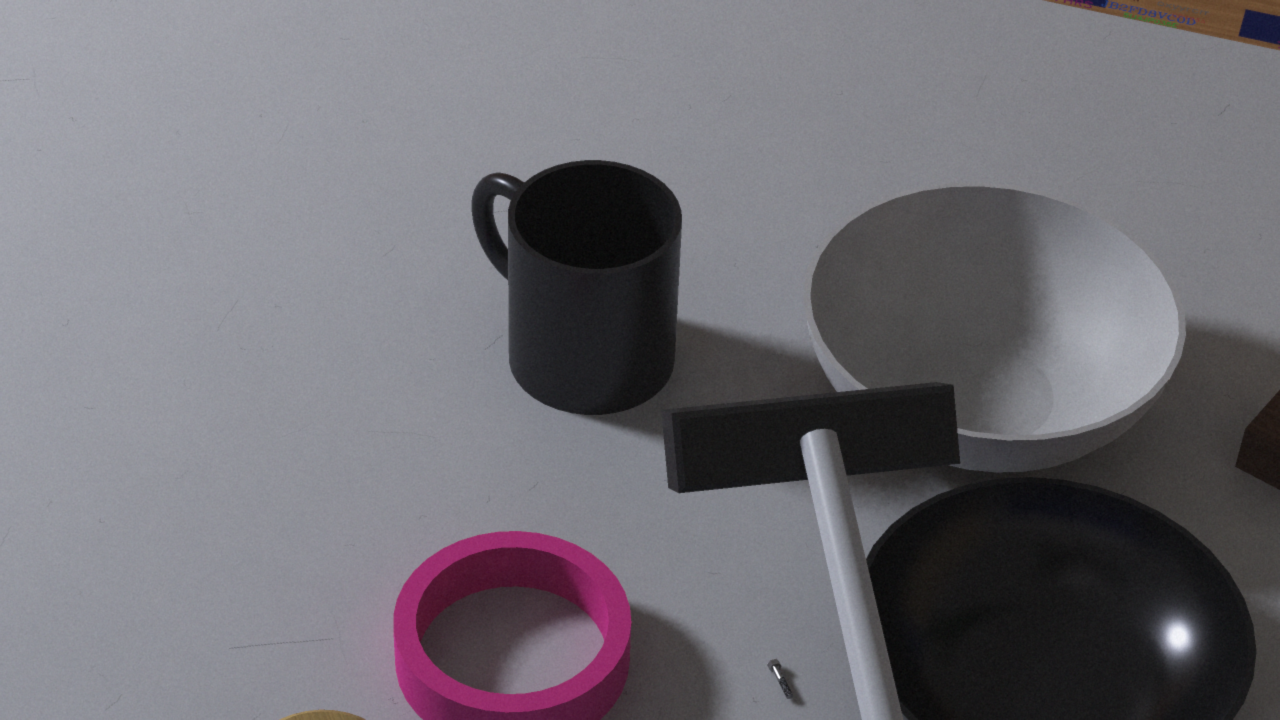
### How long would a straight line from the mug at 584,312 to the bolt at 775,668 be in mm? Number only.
175

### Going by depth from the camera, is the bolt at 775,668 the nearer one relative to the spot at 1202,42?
Yes.

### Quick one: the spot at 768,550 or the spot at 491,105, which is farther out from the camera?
spot at 491,105

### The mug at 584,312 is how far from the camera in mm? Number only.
1114

